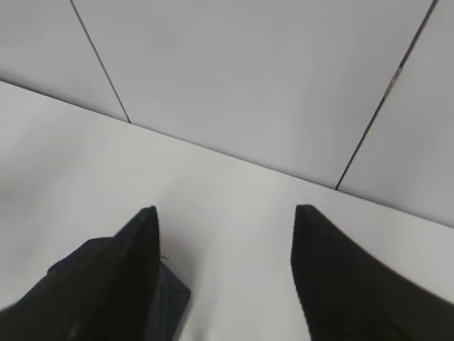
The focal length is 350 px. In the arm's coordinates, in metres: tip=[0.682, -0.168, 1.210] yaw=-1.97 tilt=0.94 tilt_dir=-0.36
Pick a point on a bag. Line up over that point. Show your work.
Bag: at (174, 302)
Going straight down, the gripper lands at: (235, 323)
Offset right in the picture ≈ -0.082 m
Offset up in the picture ≈ 0.025 m
Picture right, in the arm's axes = (cos(yaw), sin(yaw)) = (cos(-1.97), sin(-1.97)) = (-0.389, -0.921)
Picture up, in the arm's axes = (-sin(yaw), cos(yaw)) = (0.921, -0.389)
Move = offset right · picture right + offset up · picture up = -0.082 · (-0.389, -0.921) + 0.025 · (0.921, -0.389) = (0.055, 0.066) m
New position = tip + move = (0.682, -0.168) + (0.055, 0.066) = (0.737, -0.102) m
Length of the move = √(0.055² + 0.066²) = 0.086 m
Already lined up (within 0.02 m)? 0.086 ≥ 0.02, so no
